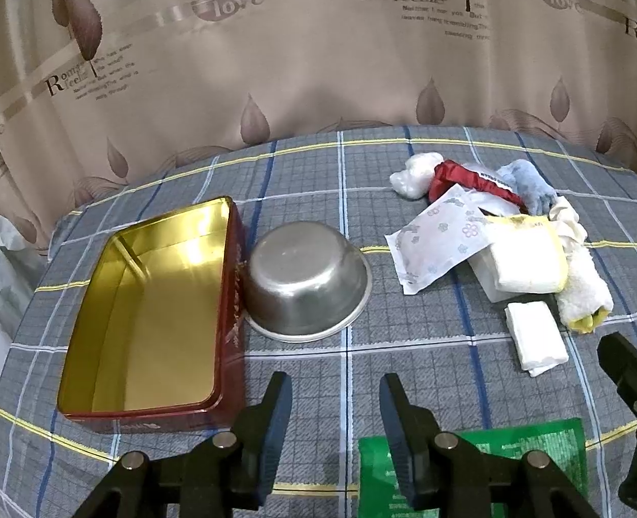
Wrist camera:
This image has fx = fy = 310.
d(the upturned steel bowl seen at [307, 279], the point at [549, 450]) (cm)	20.9
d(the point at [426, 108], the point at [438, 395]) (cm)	43.7
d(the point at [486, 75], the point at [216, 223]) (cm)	46.3
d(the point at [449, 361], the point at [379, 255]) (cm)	12.8
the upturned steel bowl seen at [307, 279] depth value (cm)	24.8
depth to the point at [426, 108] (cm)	44.8
